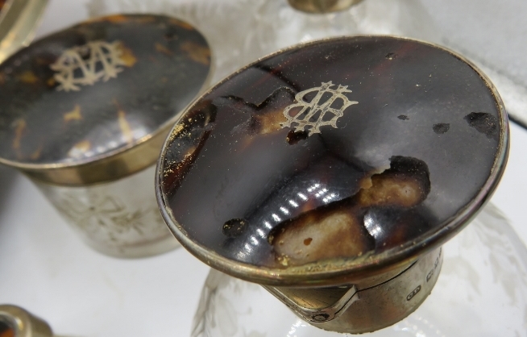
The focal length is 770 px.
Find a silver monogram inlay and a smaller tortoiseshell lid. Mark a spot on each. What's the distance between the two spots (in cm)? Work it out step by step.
Silver monogram inlay: pixel (317, 108), depth: about 12.3 cm
Smaller tortoiseshell lid: pixel (334, 160), depth: about 11.3 cm
Gap in the image plane: about 0.8 cm
Depth gap = 12.3 - 11.3 = 1.0 cm
Distance = sqrt(gap in the image plane^2 + depth gap^2) = sqrt(0.8^2 + 1.0^2) = 1.3 cm
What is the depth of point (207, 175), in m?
0.12
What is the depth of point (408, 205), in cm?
10.6
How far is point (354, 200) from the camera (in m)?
0.11
